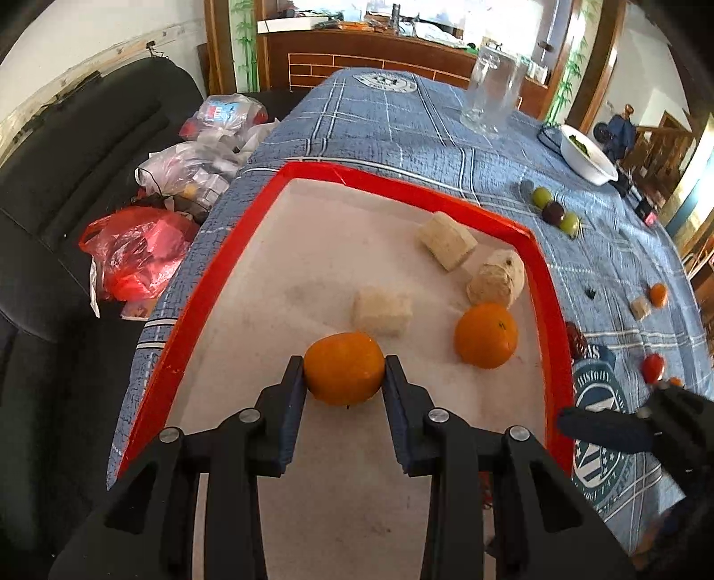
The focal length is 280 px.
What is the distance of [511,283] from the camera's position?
13.6cm

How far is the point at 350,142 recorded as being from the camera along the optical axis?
229 mm

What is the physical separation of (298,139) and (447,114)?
27.7 centimetres

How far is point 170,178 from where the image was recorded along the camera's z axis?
0.538 m

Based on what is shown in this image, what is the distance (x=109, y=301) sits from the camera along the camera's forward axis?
1.575 ft

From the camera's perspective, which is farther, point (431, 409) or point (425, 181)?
point (425, 181)

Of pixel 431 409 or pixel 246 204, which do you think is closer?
pixel 431 409

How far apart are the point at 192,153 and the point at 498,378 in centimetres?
72.8

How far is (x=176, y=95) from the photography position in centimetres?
67.8

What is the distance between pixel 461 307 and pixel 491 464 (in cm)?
11.0

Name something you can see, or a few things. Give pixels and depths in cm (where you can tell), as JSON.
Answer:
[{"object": "red-rimmed tray", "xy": [541, 267], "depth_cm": 16.1}, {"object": "glass mug", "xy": [491, 90]}, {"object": "orange", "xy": [343, 368], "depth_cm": 10.2}]

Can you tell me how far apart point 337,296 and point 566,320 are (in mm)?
187

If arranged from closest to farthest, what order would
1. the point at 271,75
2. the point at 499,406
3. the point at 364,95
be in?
the point at 499,406 → the point at 364,95 → the point at 271,75

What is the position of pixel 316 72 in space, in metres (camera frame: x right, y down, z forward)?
(-0.110, -0.892, 0.846)

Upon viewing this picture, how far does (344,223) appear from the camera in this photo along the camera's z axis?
182 mm

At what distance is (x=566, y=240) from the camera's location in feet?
0.727

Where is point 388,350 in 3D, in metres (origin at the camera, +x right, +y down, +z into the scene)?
(0.024, 0.030, 0.140)

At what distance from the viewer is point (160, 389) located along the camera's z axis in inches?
3.71
